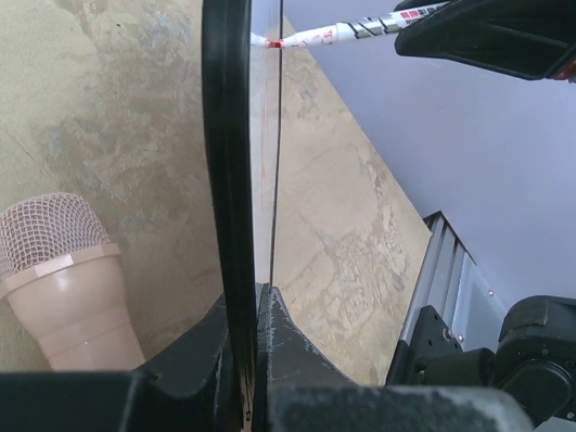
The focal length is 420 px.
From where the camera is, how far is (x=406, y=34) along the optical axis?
21.8cm

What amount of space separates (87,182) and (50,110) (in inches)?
1.85

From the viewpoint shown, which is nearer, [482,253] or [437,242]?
[437,242]

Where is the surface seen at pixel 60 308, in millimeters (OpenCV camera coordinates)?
(-87, 36, 158)

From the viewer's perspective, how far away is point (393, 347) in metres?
0.388

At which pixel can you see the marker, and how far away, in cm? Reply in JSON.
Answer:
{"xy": [346, 33], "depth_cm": 21.7}

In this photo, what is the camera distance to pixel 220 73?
66mm

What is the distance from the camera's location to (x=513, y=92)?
504mm

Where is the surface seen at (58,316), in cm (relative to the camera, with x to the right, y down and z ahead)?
(-8.8, 3.9, 15.8)

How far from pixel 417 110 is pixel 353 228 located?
0.221 m

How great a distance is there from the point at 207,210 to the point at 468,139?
395 millimetres

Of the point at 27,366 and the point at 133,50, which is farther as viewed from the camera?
the point at 133,50

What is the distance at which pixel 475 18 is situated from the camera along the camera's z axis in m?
0.205

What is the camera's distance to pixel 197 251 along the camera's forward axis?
26.9cm

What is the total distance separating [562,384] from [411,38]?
238 millimetres

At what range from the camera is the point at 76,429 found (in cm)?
3.8

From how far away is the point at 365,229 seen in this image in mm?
441

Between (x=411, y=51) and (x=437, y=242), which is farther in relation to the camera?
(x=437, y=242)
